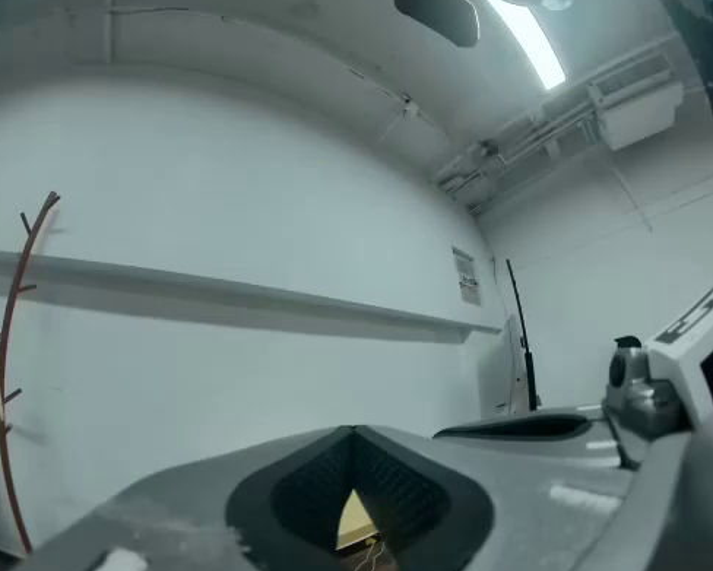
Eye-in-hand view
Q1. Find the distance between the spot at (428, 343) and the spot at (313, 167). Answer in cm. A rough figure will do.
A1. 143

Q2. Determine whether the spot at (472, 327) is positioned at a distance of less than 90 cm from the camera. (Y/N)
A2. N

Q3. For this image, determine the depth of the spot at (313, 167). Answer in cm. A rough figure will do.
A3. 130

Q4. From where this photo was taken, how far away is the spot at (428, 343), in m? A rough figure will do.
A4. 1.53

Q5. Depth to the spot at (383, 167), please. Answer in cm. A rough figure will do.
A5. 179

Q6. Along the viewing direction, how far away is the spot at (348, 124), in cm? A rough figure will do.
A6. 170

